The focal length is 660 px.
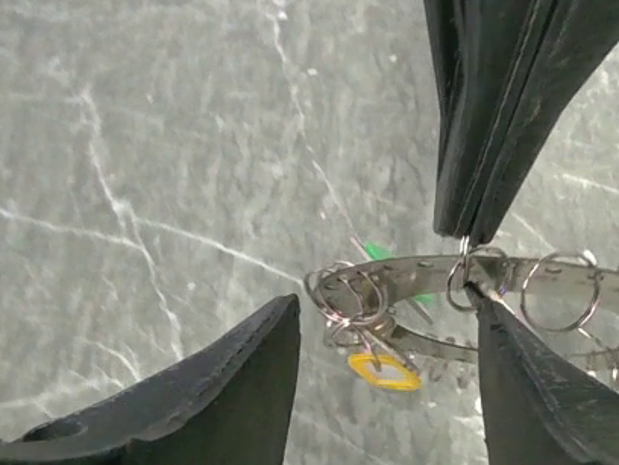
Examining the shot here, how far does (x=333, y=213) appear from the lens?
458 mm

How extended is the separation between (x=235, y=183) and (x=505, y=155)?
391 mm

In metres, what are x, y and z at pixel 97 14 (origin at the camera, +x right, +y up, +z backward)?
(-0.200, 0.211, -0.672)

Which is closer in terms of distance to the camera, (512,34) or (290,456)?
(512,34)

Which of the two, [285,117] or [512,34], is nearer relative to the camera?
[512,34]

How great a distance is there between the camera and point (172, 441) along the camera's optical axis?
76 millimetres

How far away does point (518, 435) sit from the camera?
9.0 cm

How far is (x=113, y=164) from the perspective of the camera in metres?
0.573

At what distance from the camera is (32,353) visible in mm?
524

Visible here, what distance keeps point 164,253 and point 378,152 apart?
177 mm

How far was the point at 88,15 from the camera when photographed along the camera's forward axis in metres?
0.677

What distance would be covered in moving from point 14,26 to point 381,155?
465 mm

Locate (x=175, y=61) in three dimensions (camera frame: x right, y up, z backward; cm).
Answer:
(-11.3, 14.8, -59.4)

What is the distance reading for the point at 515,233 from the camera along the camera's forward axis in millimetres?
392

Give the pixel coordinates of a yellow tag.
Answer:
(380,373)

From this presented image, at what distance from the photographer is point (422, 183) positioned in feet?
1.432

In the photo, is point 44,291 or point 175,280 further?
point 44,291

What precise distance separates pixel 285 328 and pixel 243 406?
34 millimetres
